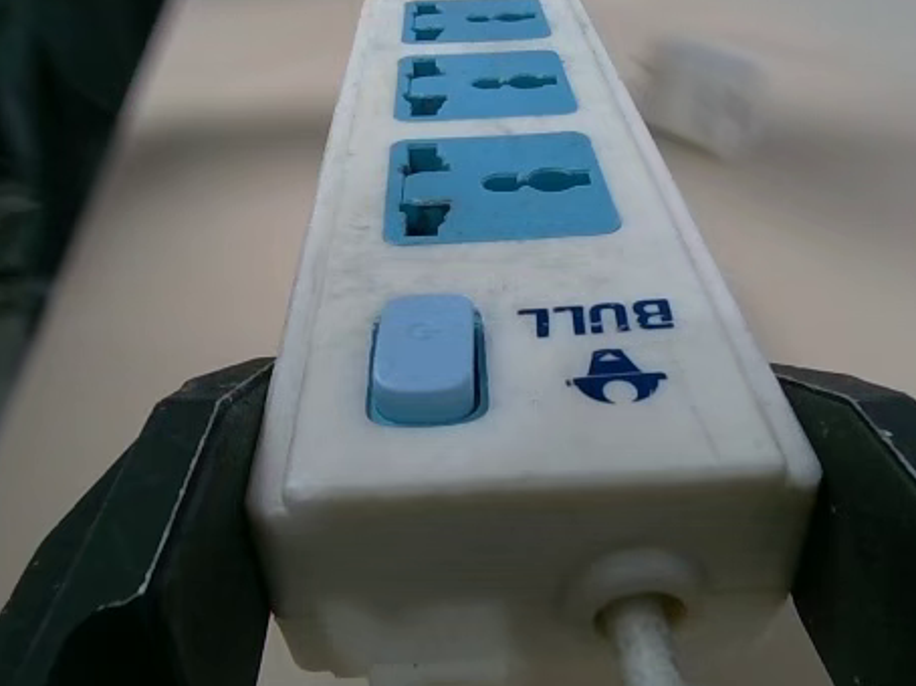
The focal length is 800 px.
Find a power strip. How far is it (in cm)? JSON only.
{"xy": [531, 428], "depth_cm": 7.4}
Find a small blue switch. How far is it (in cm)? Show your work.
Pixel: (424, 378)
Edge pixels: (372, 360), (477, 360)
Apparent size = 477 - 372 = 105 px
Physical size ≈ 1.0 cm
Depth = focal length × physical size / apparent size = 800 × 1.0 / 105 = 7.6 cm
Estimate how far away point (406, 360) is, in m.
0.077
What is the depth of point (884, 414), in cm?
7.0
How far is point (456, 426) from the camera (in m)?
0.075
